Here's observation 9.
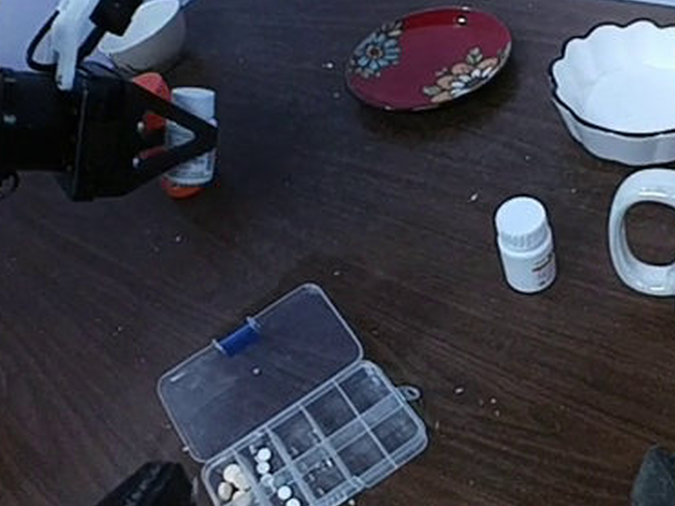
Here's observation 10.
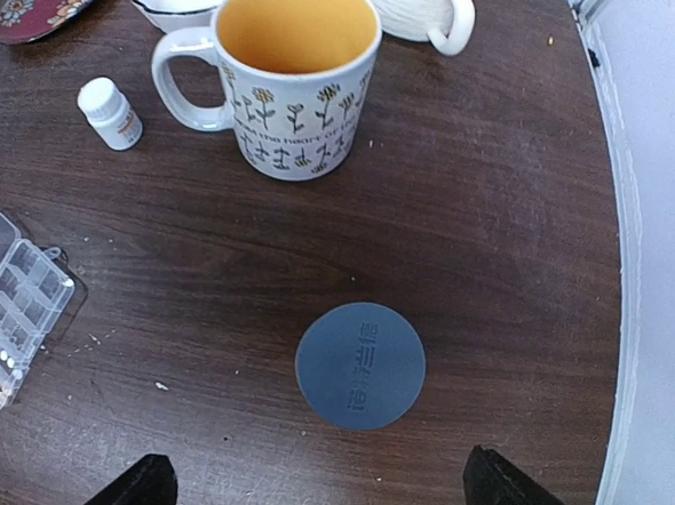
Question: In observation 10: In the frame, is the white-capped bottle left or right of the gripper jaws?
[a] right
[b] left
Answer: [b] left

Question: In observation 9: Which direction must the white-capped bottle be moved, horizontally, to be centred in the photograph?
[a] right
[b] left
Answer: [b] left

